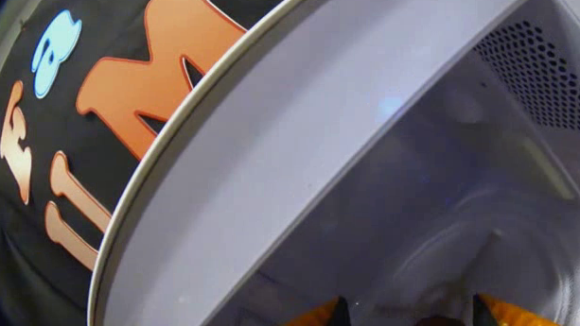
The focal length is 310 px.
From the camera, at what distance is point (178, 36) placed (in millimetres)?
478

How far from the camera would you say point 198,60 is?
0.484 m

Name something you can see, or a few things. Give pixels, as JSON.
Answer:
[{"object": "glass turntable", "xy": [552, 264]}, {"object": "white microwave", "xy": [381, 75]}]

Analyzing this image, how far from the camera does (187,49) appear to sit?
481 millimetres

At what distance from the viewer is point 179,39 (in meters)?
0.479

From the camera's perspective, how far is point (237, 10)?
1.542 ft

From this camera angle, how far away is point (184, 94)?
49.3 cm
